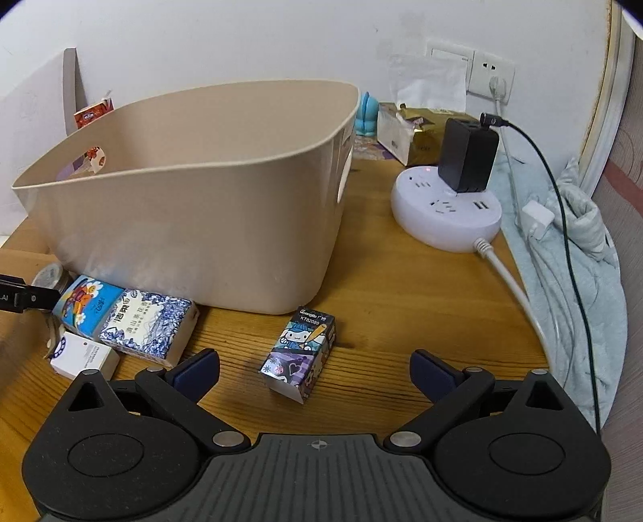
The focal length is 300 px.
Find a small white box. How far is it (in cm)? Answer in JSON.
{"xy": [82, 357], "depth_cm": 15.6}
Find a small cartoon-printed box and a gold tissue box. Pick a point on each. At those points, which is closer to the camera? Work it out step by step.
Small cartoon-printed box: pixel (299, 355), depth ~ 15.6 cm
Gold tissue box: pixel (414, 134), depth ~ 31.6 cm
Depths: 15.6 < 31.6
Closer: small cartoon-printed box
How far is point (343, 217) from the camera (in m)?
0.275
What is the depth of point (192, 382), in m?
0.100
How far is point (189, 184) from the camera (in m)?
0.112
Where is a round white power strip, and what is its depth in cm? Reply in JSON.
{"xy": [446, 209], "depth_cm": 23.9}
